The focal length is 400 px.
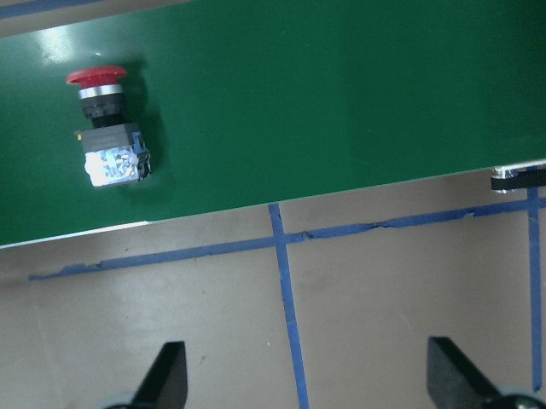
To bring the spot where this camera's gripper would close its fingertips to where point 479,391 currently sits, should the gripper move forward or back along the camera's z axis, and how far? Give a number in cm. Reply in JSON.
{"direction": "back", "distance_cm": 5.1}

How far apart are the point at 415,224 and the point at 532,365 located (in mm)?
194

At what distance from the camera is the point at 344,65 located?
0.918 feet

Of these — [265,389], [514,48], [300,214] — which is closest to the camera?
[514,48]

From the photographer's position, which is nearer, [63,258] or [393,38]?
[393,38]

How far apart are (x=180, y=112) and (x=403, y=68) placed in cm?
16.1

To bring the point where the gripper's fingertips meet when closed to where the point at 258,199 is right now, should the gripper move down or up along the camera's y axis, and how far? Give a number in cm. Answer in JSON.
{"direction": "up", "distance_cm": 6.1}

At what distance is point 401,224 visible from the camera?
0.37 m

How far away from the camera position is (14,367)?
1.337ft

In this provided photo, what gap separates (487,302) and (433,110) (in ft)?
0.71

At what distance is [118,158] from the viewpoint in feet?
0.91

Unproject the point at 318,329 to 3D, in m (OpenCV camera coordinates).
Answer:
(0.044, 0.124, 0.395)

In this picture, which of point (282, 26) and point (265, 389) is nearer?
point (282, 26)

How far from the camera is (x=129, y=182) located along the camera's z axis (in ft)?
0.93

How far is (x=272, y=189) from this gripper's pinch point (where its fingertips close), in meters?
0.15

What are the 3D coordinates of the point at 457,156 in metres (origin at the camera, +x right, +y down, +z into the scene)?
(0.133, -0.035, 0.287)

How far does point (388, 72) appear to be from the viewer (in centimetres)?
28.0

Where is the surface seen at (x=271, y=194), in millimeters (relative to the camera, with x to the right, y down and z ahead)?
(-2, -7, 295)

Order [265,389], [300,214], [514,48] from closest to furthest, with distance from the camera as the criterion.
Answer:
[514,48] → [300,214] → [265,389]

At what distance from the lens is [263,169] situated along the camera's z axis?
0.29m

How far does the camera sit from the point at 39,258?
0.39 metres

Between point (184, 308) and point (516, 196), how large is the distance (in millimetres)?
334

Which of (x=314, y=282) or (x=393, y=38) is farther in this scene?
(x=314, y=282)

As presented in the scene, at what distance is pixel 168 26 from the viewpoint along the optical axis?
0.909 feet

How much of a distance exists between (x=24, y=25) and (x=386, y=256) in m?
0.39

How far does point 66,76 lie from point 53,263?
19.4cm

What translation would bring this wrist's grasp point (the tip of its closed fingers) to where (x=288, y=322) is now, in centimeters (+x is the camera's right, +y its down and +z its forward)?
(0.2, 6.0, 23.4)
